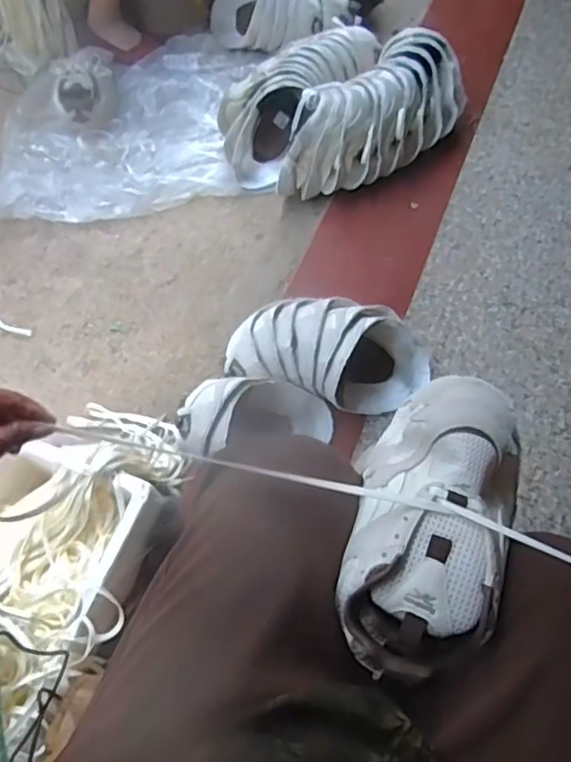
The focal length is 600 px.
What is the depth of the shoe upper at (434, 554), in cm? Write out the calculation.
Edges: (454, 376), (404, 678)
True size ~ 24.8 cm
Apparent size = sqrt((454 - 404)**2 + (678 - 376)**2) = 306 px
Distance = focal length * true size / apparent size = 600 * 24.8 / 306 = 48.6 cm
